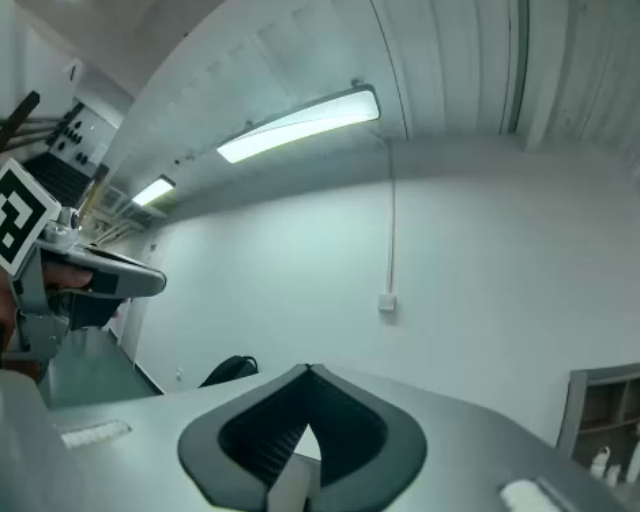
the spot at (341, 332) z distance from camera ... 1103 mm
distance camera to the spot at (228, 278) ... 1673 mm
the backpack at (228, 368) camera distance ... 1117 mm
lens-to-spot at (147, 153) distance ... 1810 mm
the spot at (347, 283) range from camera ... 1201 mm
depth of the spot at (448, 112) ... 1111 mm
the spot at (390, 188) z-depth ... 1322 mm
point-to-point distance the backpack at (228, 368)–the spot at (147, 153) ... 2459 mm
